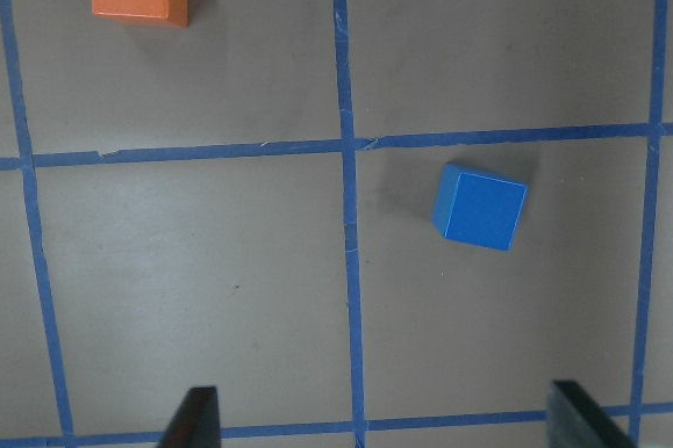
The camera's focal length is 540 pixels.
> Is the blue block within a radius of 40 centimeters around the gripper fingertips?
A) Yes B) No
A
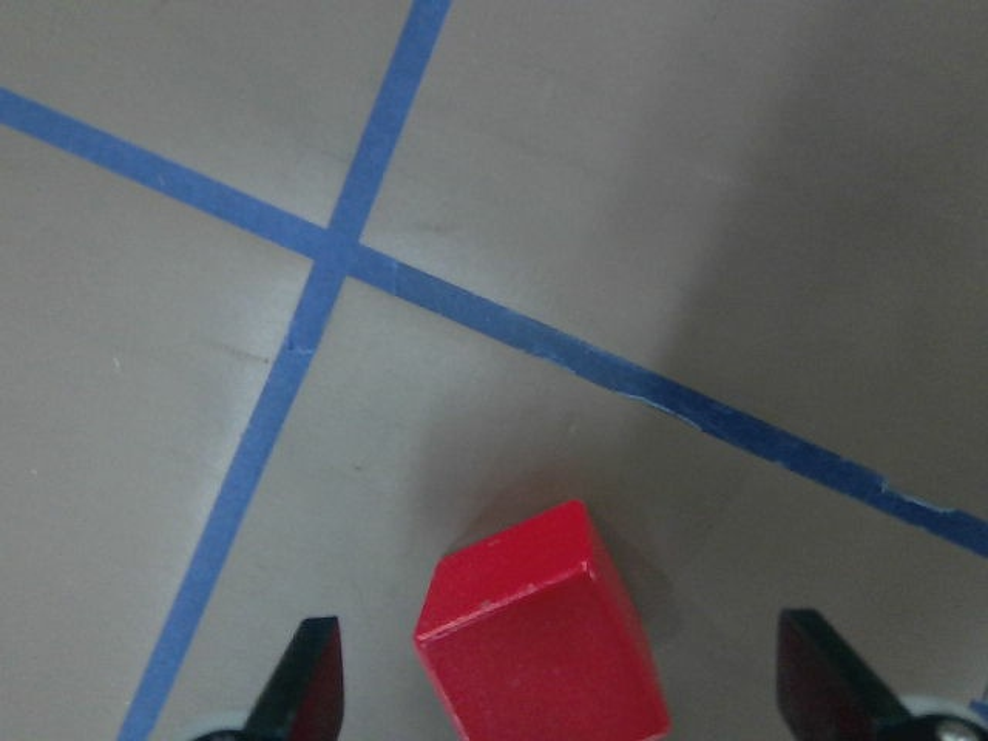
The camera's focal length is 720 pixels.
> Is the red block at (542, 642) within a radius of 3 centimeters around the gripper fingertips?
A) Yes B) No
A
